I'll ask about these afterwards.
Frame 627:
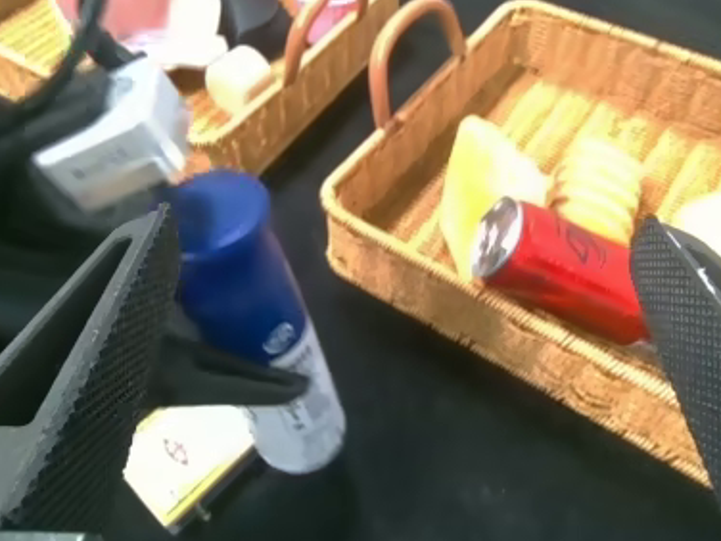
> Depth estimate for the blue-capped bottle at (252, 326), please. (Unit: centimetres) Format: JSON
{"value_cm": 25}
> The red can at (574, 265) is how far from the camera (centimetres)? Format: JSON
{"value_cm": 35}
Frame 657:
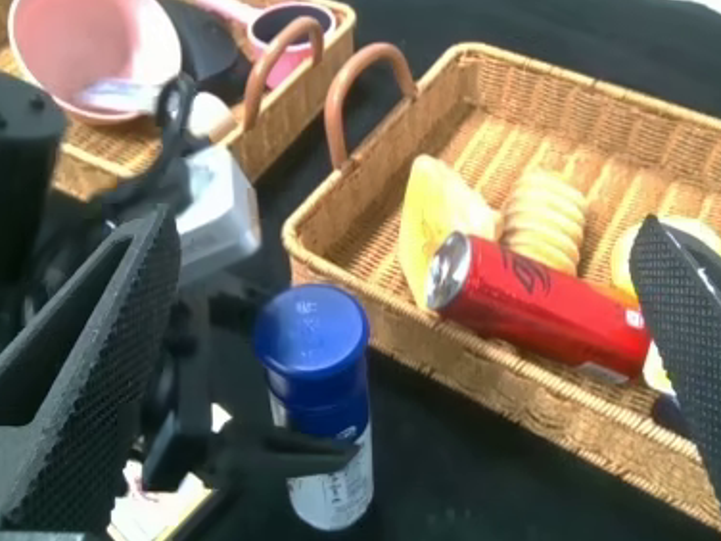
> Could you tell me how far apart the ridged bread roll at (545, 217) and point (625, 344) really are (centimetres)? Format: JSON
{"value_cm": 12}
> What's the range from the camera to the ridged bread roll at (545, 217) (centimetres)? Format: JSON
{"value_cm": 48}
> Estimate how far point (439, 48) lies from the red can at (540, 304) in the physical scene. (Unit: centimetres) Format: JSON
{"value_cm": 41}
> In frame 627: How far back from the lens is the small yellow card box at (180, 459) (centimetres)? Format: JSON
{"value_cm": 37}
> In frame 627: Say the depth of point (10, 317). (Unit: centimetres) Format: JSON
{"value_cm": 22}
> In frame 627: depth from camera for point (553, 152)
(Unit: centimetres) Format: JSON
{"value_cm": 53}
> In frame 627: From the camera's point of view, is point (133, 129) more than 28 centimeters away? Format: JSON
{"value": false}
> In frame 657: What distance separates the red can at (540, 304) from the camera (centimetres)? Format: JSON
{"value_cm": 38}
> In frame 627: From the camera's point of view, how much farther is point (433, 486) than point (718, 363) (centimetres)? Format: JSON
{"value_cm": 27}
